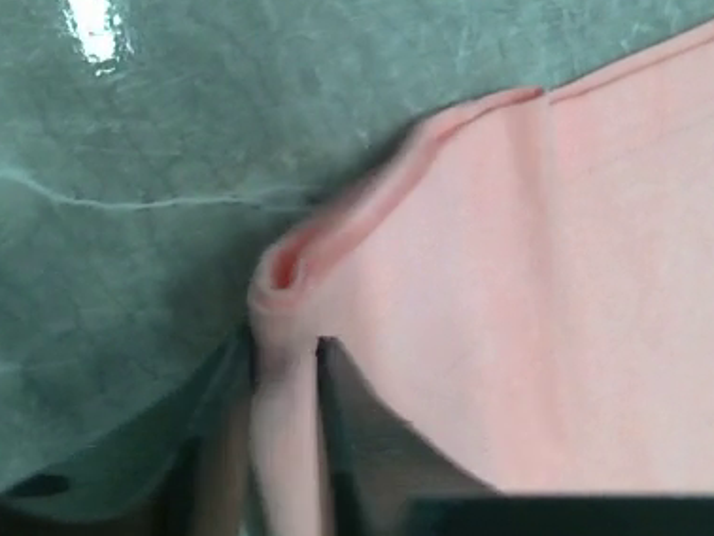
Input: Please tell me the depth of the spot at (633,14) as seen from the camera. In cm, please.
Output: 22.3
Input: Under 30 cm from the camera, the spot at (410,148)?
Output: Yes
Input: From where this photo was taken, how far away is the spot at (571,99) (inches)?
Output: 8.6
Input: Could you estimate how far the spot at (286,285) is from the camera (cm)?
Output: 16.7
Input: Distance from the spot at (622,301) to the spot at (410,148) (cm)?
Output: 10.6
